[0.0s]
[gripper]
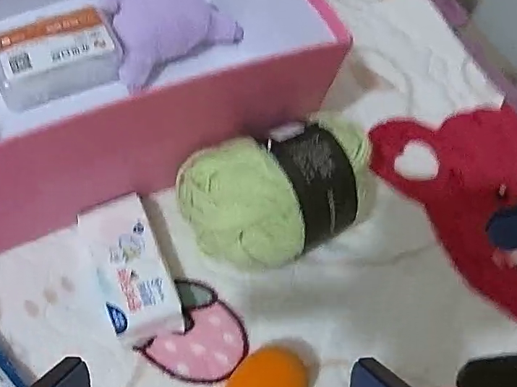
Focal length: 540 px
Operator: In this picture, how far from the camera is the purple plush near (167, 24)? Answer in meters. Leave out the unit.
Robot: 0.373
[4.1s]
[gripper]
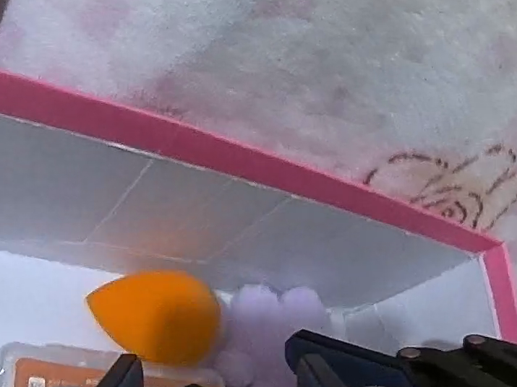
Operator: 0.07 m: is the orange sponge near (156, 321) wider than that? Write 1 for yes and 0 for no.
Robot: 0
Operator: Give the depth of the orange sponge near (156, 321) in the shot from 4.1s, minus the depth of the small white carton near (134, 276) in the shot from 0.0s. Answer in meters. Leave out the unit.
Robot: -0.105
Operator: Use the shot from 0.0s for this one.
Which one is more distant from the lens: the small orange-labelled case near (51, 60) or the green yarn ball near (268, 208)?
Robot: small orange-labelled case
